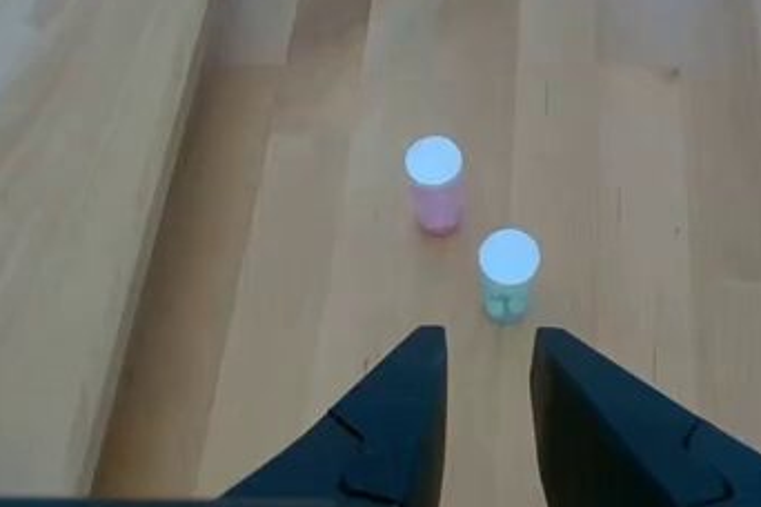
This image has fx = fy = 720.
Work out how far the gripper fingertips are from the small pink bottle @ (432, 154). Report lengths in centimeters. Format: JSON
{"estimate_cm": 23.6}
